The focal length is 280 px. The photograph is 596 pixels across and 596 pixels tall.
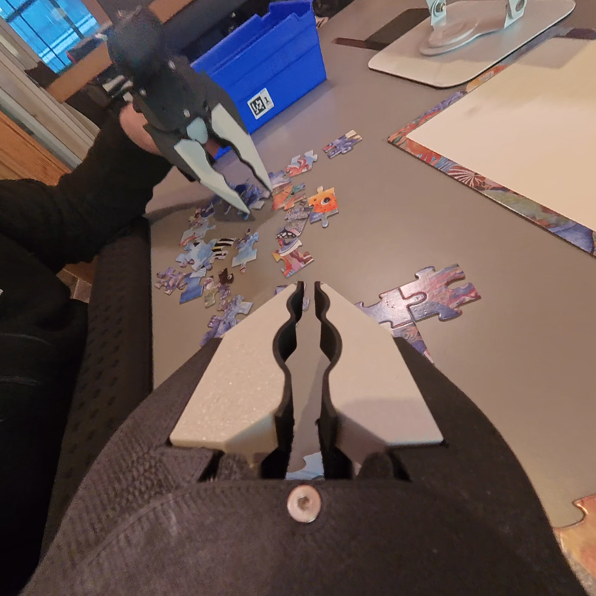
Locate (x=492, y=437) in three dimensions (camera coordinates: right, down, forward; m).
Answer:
(0.045, 0.032, 0.061)

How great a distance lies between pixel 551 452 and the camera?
0.132 metres

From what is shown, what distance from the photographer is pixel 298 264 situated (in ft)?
0.954

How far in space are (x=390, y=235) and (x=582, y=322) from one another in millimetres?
149

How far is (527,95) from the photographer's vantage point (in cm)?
27.8

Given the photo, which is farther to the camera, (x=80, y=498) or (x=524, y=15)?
(x=524, y=15)

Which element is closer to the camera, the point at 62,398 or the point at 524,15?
the point at 62,398

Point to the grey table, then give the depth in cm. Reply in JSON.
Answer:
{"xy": [371, 212], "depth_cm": 28.5}

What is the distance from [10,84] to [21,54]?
74.3 cm

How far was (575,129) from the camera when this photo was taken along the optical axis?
9.09 inches

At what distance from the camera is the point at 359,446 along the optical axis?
0.218ft

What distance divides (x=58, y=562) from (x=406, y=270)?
0.771ft

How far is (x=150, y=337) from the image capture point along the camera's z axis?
1.091ft

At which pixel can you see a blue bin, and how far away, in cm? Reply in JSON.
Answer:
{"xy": [263, 61], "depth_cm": 47.4}

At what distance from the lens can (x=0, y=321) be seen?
28.6 centimetres

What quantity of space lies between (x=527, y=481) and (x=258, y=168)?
0.359m

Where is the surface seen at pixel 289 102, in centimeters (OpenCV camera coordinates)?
(-1.3, -35.8, 53.1)

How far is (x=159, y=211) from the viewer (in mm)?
536
